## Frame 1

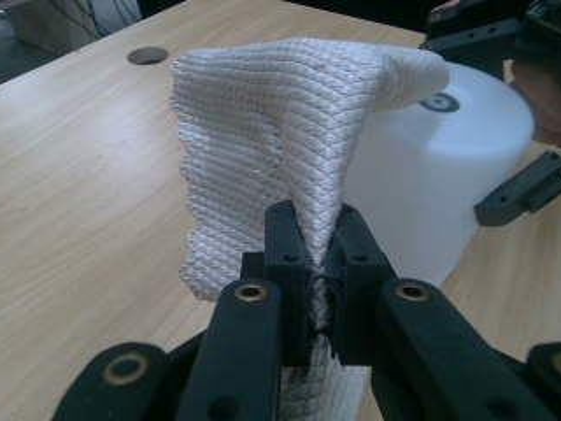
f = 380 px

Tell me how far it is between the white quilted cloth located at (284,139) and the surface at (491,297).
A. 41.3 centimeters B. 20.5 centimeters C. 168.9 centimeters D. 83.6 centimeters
B

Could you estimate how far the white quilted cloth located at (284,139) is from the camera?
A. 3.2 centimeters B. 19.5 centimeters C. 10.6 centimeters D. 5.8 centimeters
C

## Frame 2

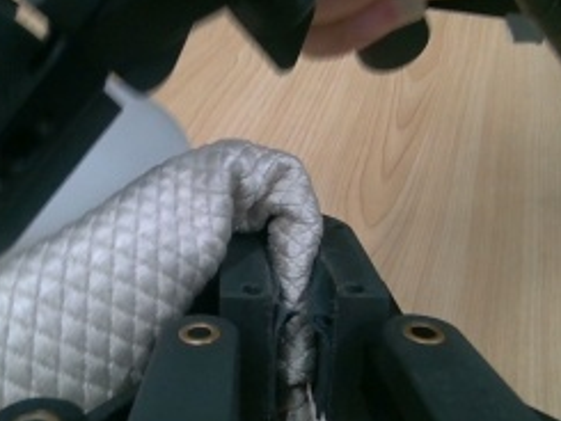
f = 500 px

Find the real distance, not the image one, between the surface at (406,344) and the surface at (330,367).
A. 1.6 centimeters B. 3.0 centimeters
A

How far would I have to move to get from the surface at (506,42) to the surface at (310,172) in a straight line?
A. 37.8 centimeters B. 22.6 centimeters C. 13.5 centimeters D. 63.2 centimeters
B

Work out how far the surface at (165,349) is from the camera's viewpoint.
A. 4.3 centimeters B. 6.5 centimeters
B

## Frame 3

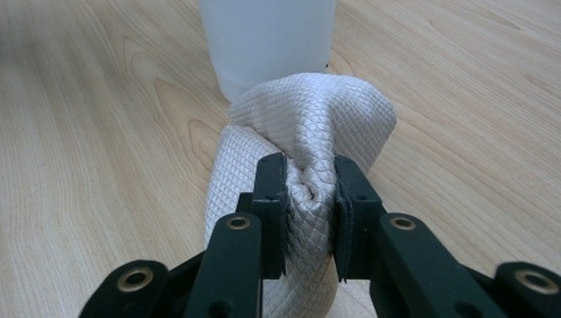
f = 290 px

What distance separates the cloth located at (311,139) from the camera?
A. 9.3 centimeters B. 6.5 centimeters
A

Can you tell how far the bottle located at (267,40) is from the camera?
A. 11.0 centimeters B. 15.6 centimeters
B

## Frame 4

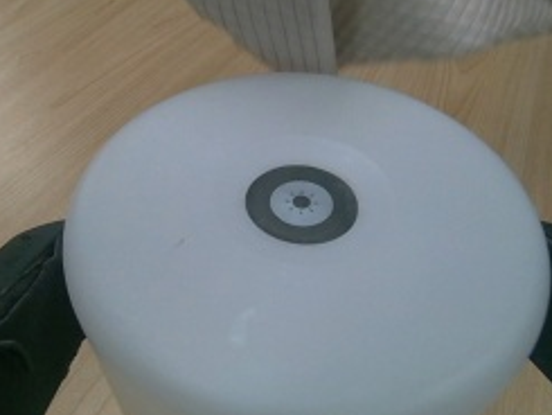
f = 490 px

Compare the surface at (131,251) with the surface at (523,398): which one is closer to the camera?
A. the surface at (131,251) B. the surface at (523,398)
A

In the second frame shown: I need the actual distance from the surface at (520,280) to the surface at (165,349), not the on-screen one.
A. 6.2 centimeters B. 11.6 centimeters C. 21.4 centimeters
C

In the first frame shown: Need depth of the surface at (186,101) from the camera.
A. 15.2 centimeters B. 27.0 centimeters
A

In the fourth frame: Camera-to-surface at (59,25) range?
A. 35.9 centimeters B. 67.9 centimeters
A

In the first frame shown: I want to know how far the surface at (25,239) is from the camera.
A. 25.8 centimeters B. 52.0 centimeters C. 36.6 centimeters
A

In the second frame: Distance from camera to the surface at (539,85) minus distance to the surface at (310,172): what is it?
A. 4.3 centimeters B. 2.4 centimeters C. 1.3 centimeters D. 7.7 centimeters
D

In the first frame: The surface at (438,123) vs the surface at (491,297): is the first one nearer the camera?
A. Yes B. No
A

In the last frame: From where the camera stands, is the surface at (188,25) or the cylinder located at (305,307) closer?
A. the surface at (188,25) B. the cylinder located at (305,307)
B

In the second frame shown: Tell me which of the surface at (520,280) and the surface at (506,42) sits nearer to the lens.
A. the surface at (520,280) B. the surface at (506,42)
A

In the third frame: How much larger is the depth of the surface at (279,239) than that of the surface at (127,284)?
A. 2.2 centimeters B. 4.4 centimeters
A

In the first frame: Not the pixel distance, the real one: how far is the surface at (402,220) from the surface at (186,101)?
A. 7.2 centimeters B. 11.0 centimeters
B

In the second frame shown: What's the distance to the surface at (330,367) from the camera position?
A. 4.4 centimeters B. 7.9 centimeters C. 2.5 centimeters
B

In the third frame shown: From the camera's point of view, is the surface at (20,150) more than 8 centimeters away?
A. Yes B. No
A

